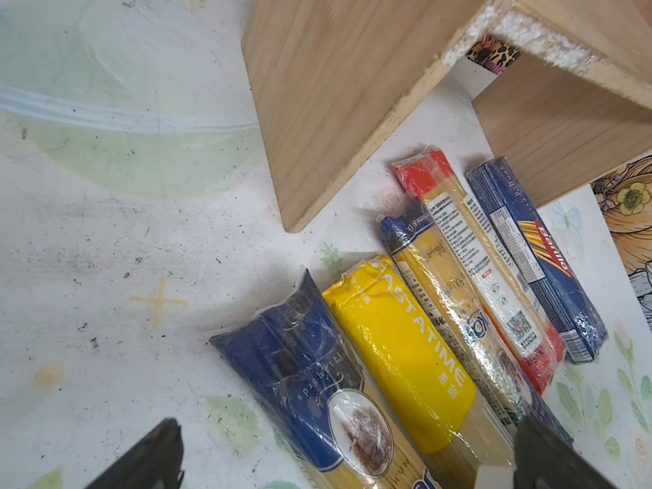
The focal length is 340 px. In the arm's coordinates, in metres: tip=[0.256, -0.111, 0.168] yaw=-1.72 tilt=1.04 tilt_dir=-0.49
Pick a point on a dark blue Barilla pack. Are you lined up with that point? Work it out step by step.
Dark blue Barilla pack: at (533, 248)
Going straight down, the gripper lands at: (223, 438)
Gap right in the image ~ 0.342 m
Gap up in the image ~ 0.198 m
Image right, in the arm's axes = (cos(yaw), sin(yaw)) = (cos(-1.72), sin(-1.72)) = (-0.149, -0.989)
Image up, in the arm's axes = (-sin(yaw), cos(yaw)) = (0.989, -0.149)
Move = gap right * image right + gap up * image up = 0.342 * (-0.149, -0.989) + 0.198 * (0.989, -0.149) = (0.145, -0.368) m
New position = tip + move = (0.256, -0.111) + (0.145, -0.368) = (0.401, -0.479) m
Length of the move = sqrt(0.145**2 + (-0.368)**2) = 0.396 m
Lined up (within 0.02 m)? 0.396 >= 0.02, so no
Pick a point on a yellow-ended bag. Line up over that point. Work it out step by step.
Yellow-ended bag: at (402, 353)
Going straight down, the gripper lands at: (223, 438)
Gap right in the image ~ 0.125 m
Gap up in the image ~ 0.056 m
Image right, in the arm's axes = (cos(yaw), sin(yaw)) = (cos(-1.72), sin(-1.72)) = (-0.149, -0.989)
Image up, in the arm's axes = (-sin(yaw), cos(yaw)) = (0.989, -0.149)
Move = gap right * image right + gap up * image up = 0.125 * (-0.149, -0.989) + 0.056 * (0.989, -0.149) = (0.037, -0.132) m
New position = tip + move = (0.256, -0.111) + (0.037, -0.132) = (0.293, -0.243) m
Length of the move = sqrt(0.037**2 + (-0.132)**2) = 0.137 m
Lined up to begin with (within 0.02 m)? 0.137 >= 0.02, so no
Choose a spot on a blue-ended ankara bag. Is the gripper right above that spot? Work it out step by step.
Blue-ended ankara bag: at (329, 399)
Going straight down, the gripper lands at: (223, 438)
Gap right in the image ~ 0.059 m
Gap up in the image ~ 0.022 m
Image right, in the arm's axes = (cos(yaw), sin(yaw)) = (cos(-1.72), sin(-1.72)) = (-0.149, -0.989)
Image up, in the arm's axes = (-sin(yaw), cos(yaw)) = (0.989, -0.149)
Move = gap right * image right + gap up * image up = 0.059 * (-0.149, -0.989) + 0.022 * (0.989, -0.149) = (0.013, -0.062) m
New position = tip + move = (0.256, -0.111) + (0.013, -0.062) = (0.269, -0.173) m
Length of the move = sqrt(0.013**2 + (-0.062)**2) = 0.063 m
Lined up (within 0.02 m)? 0.063 >= 0.02, so no
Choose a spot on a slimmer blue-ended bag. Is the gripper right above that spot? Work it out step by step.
Slimmer blue-ended bag: at (439, 279)
Going straight down, the gripper lands at: (223, 438)
Gap right in the image ~ 0.171 m
Gap up in the image ~ 0.125 m
Image right, in the arm's axes = (cos(yaw), sin(yaw)) = (cos(-1.72), sin(-1.72)) = (-0.149, -0.989)
Image up, in the arm's axes = (-sin(yaw), cos(yaw)) = (0.989, -0.149)
Move = gap right * image right + gap up * image up = 0.171 * (-0.149, -0.989) + 0.125 * (0.989, -0.149) = (0.098, -0.188) m
New position = tip + move = (0.256, -0.111) + (0.098, -0.188) = (0.354, -0.299) m
Length of the move = sqrt(0.098**2 + (-0.188)**2) = 0.212 m
Lined up (within 0.02 m)? 0.212 >= 0.02, so no
